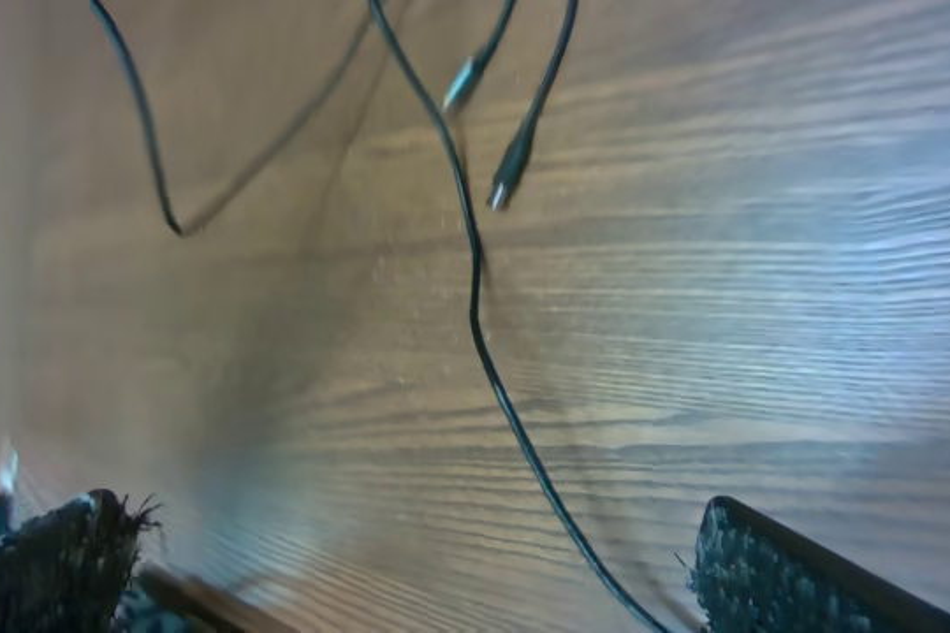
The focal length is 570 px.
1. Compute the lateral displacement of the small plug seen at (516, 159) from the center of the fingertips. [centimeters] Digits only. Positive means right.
5.0
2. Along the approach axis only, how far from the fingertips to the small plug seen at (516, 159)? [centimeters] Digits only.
24.9
